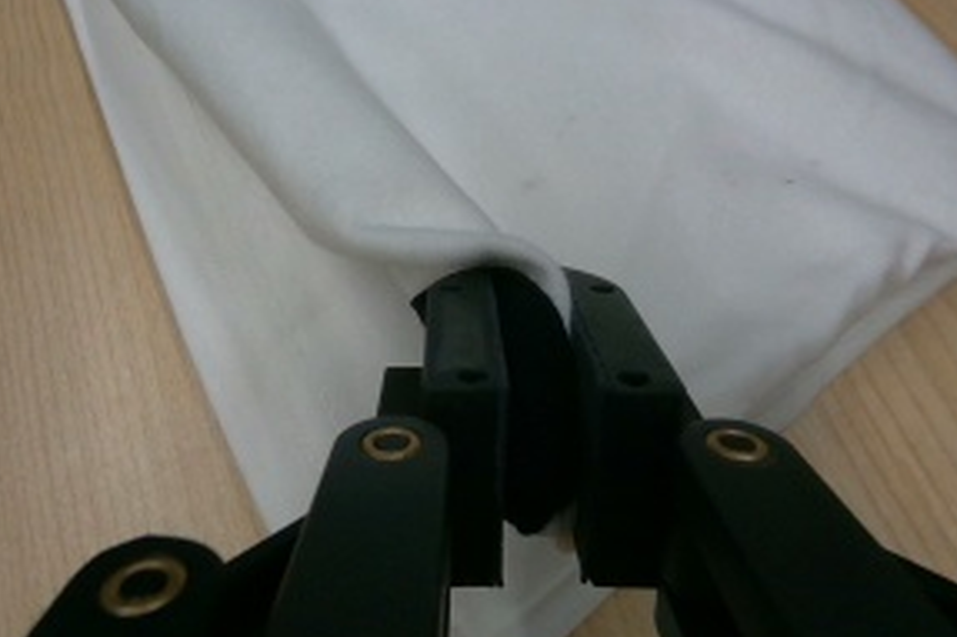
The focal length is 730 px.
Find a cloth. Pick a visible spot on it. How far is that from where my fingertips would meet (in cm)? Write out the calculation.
Where the fingertips would meet: pixel (509, 335), depth ≈ 11.2 cm
Cloth: pixel (648, 65), depth ≈ 17.8 cm
Ahead = object depth - fingertip depth = 17.8 - 11.2 = 6.6 cm
Right of the fingertips ≈ 4.0 cm
Down from the fingertips ≈ -6.2 cm
Distance = sqrt(ahead^2 + right^2 + down^2) = sqrt(6.6^2 + 4.0^2 + (-6.2)^2) = 9.9 cm
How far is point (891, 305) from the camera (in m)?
0.154
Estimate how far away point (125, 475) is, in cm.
13.0
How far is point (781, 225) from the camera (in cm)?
16.1
